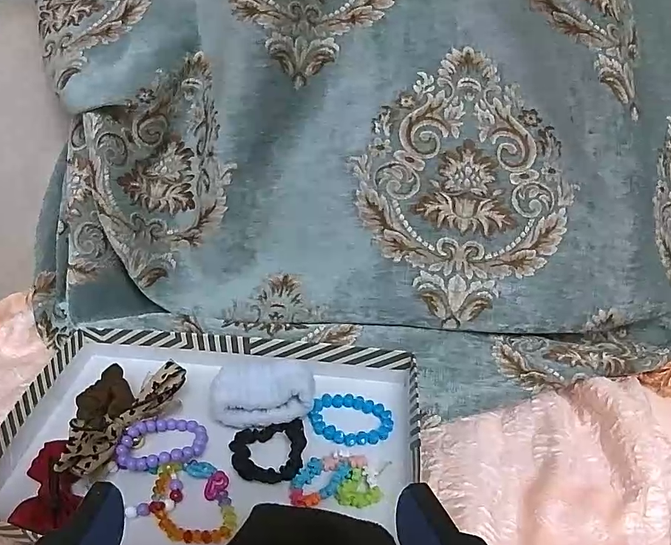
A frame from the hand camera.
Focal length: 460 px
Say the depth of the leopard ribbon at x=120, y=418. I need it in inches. ~12.6 in
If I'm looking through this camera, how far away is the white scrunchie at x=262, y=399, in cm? ~33.6 cm
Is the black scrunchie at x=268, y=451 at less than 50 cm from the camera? yes
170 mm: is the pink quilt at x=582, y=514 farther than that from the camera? yes
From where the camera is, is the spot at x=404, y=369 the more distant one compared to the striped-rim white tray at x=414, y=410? yes
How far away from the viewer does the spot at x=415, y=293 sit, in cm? ~42.4 cm
